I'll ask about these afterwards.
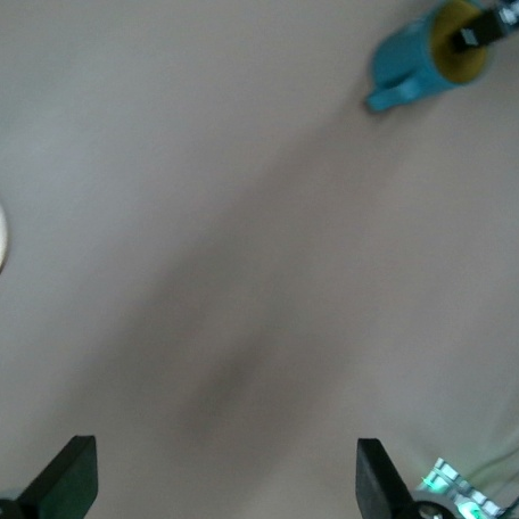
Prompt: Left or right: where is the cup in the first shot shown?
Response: right

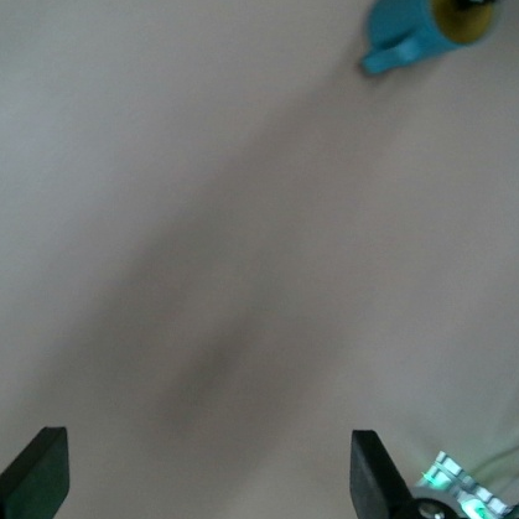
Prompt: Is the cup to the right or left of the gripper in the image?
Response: right

